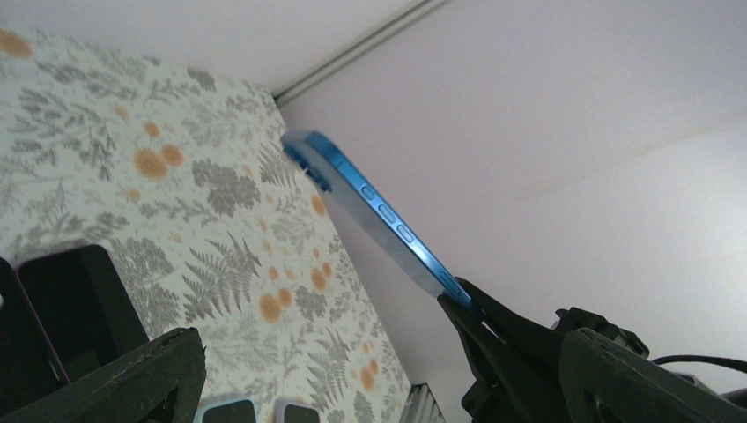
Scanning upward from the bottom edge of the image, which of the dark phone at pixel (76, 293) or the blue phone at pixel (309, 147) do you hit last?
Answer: the blue phone
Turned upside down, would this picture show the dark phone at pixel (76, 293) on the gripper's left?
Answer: no
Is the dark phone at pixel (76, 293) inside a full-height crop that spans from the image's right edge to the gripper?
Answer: no
